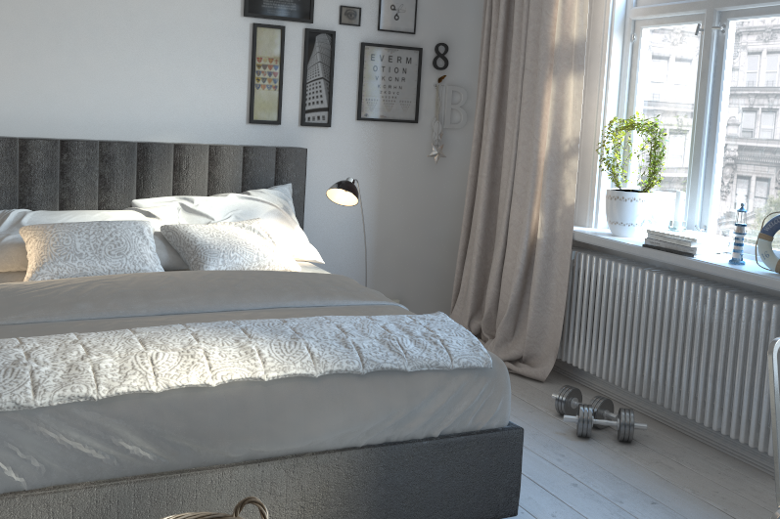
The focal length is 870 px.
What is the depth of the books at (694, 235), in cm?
357.0
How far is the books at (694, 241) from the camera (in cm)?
357.6
